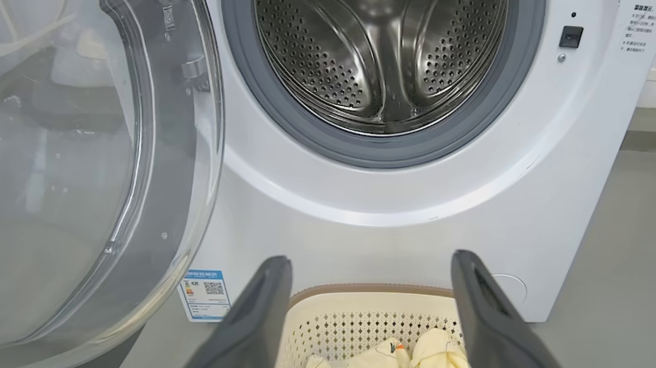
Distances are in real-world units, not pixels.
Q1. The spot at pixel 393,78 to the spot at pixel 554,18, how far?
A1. About 17.9 centimetres.

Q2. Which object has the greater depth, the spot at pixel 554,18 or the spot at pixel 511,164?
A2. The spot at pixel 511,164.

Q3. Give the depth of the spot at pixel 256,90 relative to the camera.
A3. About 45.7 centimetres.

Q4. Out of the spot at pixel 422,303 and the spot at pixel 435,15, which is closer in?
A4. The spot at pixel 435,15.

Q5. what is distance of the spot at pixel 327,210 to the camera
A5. About 52.2 centimetres.

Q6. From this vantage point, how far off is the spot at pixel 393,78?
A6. About 46.7 centimetres.

